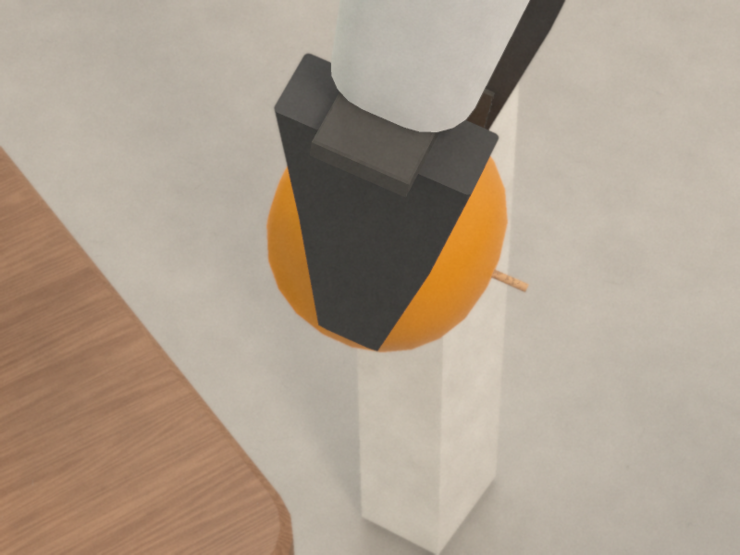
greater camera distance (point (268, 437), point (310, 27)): point (310, 27)
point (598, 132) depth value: 1.8 metres
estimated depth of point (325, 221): 0.4 metres
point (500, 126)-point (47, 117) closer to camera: point (500, 126)
